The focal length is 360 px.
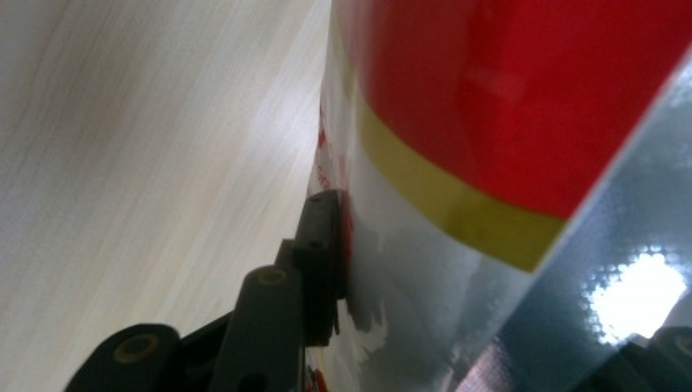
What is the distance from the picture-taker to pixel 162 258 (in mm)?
243

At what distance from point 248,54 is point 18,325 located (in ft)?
0.63

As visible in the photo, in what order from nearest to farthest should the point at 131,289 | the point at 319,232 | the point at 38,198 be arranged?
the point at 319,232, the point at 38,198, the point at 131,289

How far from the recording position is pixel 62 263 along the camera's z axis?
0.609 ft

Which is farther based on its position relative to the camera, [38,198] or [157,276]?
[157,276]

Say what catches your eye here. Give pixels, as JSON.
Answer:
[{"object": "bag", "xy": [505, 164]}]

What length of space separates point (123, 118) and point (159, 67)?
3.1 cm

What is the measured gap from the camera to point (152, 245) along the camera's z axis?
0.755 ft

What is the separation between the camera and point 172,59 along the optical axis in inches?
7.06

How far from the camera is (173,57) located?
180 mm

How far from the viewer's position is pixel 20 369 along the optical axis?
7.72 inches

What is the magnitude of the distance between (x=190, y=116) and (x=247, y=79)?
0.04 metres

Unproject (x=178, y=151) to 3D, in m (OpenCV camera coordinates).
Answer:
(-0.099, -0.027, 0.211)

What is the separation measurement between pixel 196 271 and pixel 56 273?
0.10 metres

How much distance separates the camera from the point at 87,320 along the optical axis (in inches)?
8.48

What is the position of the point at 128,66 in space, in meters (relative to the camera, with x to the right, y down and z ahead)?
(-0.101, -0.060, 0.164)

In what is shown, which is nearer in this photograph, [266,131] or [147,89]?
[147,89]

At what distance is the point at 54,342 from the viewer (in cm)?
20.5
